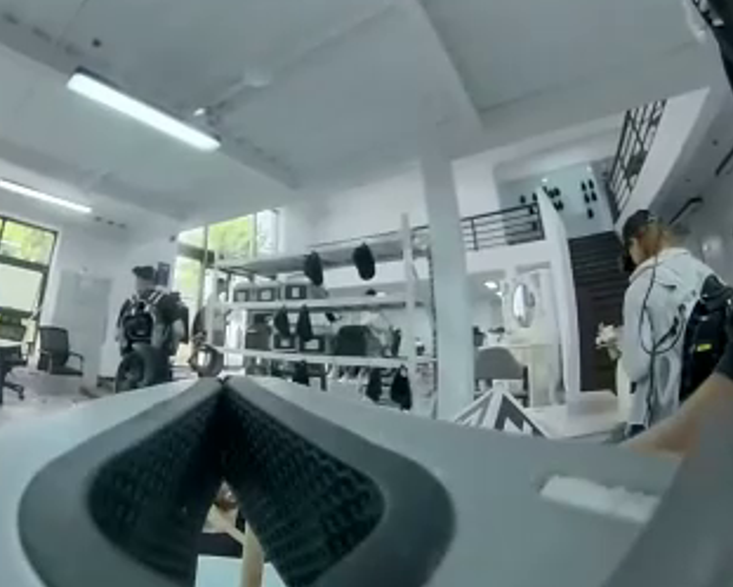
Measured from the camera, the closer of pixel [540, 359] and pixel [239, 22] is pixel [239, 22].
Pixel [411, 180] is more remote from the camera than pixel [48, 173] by four hundred twelve centimetres.
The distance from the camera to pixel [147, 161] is three hundred thirteen centimetres.
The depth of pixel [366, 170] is three hundred forty-three centimetres.
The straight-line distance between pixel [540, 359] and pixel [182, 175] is five hundred twenty-nine centimetres.
